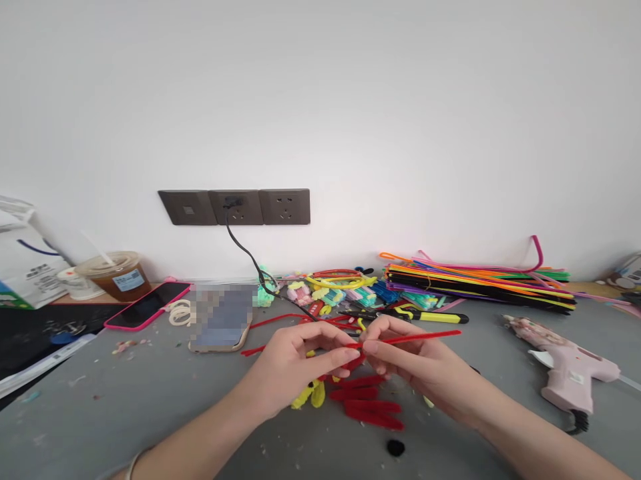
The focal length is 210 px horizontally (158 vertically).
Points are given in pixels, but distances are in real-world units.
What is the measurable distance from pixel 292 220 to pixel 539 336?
421 mm

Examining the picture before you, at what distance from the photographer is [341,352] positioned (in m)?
0.205

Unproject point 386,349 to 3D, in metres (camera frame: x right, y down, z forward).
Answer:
(0.062, 0.139, 0.203)

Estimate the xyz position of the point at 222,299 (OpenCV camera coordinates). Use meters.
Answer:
(-0.190, 0.153, 0.388)

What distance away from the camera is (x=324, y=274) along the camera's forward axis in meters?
0.445

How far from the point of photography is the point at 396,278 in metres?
0.350

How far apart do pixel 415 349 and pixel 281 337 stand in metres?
0.142

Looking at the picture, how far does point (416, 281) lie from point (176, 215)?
0.441 m

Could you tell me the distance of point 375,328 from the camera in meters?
0.228

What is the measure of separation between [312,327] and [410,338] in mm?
101

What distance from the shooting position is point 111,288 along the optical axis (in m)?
0.383

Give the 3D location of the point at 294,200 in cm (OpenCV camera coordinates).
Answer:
(-4.5, -8.8, 34.9)

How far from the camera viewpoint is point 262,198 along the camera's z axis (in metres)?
0.345

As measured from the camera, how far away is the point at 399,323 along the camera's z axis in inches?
9.22

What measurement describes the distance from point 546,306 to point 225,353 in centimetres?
52.4

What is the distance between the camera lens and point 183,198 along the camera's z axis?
0.341 metres

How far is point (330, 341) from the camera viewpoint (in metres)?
0.234
